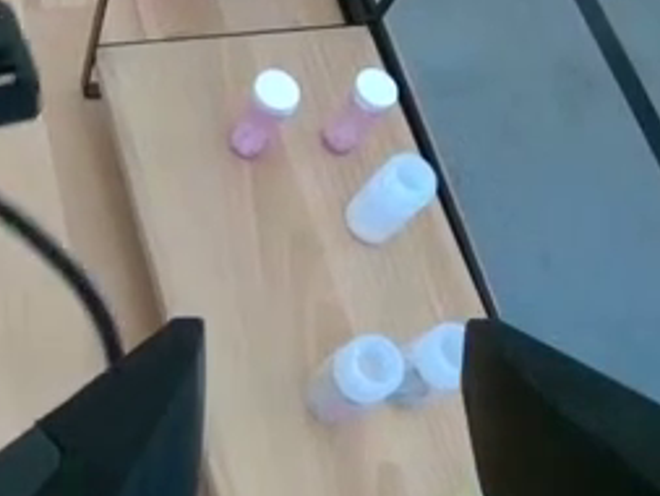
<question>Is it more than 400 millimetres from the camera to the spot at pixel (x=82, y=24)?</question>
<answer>Yes.</answer>
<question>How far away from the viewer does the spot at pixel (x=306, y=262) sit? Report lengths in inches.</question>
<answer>19.8 inches.</answer>
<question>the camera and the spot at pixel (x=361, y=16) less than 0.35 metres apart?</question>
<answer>No.</answer>
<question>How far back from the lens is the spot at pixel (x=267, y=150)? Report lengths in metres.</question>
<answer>0.522 metres.</answer>
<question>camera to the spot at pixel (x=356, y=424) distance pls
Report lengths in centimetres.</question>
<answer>47.2 centimetres.</answer>
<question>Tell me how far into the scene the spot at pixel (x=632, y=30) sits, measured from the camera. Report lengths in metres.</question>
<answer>2.181 metres.</answer>
